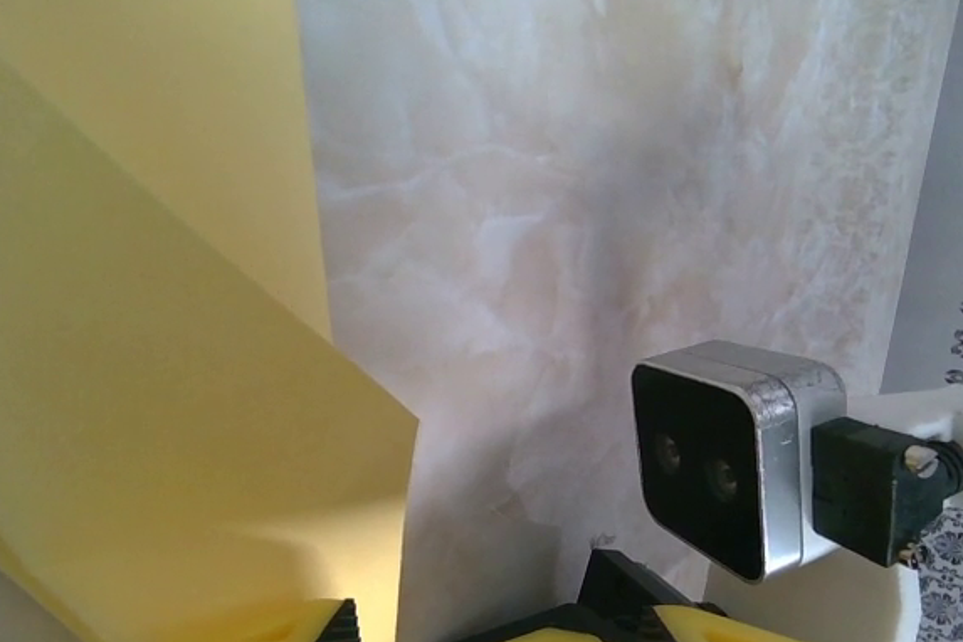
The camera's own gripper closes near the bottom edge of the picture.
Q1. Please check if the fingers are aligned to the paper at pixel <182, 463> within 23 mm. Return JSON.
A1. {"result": false}

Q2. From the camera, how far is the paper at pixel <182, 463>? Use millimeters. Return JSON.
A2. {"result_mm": 82}

